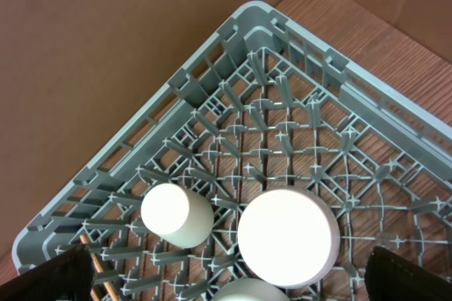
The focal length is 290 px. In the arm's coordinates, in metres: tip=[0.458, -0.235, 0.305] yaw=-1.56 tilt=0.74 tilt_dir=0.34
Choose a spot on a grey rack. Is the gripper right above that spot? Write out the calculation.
Grey rack: at (152, 123)
Spot straight below the gripper: (288, 241)
Gap right in the image ≈ -0.188 m
Gap up in the image ≈ 0.161 m
Image right, in the arm's axes = (cos(yaw), sin(yaw)) = (cos(-1.56), sin(-1.56)) = (0.011, -1.000)
Image up, in the arm's axes = (-sin(yaw), cos(yaw)) = (1.000, 0.011)
Move = gap right × image right + gap up × image up = -0.188 × (0.011, -1.000) + 0.161 × (1.000, 0.011) = (0.159, 0.190) m
Goal = tip + move = (0.458, -0.235) + (0.159, 0.190) = (0.617, -0.045) m
Length of the move = √(0.159² + 0.190²) = 0.248 m
Lined up (within 0.02 m)? 0.248 ≥ 0.02, so no
